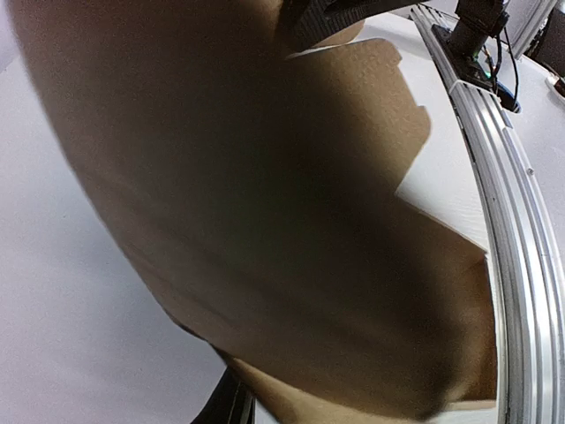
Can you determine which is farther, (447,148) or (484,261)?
(447,148)

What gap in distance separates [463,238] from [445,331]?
10.0cm

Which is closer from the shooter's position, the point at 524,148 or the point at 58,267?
the point at 58,267

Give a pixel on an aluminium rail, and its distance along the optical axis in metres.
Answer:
(503, 177), 0.296 metres

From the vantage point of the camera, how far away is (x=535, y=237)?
255mm

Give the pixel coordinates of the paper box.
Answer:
(265, 222)

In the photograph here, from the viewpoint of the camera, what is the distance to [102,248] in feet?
0.697

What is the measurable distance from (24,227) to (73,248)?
2.57 inches

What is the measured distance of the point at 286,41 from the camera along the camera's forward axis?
89 millimetres

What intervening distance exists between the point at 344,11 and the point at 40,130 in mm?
341

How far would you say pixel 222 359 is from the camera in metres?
0.185

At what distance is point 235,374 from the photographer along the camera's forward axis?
0.075 m

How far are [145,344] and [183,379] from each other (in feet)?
0.118

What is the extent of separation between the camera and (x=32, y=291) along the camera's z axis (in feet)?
0.606

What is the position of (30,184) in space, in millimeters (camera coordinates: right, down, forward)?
(-241, -22, 231)

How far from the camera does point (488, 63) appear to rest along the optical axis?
43.7 cm

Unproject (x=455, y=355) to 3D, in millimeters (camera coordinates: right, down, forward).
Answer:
(149, 122, 194)

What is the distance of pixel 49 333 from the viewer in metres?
0.172

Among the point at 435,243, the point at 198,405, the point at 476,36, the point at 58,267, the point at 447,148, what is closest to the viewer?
the point at 198,405
